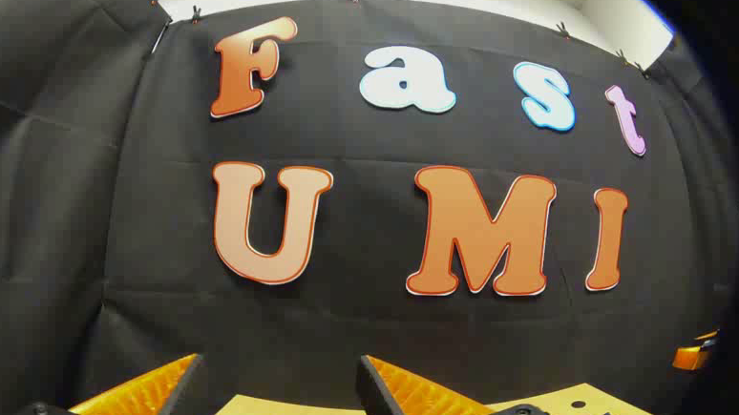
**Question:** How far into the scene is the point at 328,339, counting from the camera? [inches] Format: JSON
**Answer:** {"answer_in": 25.1}

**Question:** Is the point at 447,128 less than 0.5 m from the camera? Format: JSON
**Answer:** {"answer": false}

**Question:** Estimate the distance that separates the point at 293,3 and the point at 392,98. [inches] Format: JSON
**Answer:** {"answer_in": 21.8}

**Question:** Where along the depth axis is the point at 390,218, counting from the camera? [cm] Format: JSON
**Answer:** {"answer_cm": 65.9}

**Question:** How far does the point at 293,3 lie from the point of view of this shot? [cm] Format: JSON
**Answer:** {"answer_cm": 78.8}

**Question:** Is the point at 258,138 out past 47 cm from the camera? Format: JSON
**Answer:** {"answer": true}

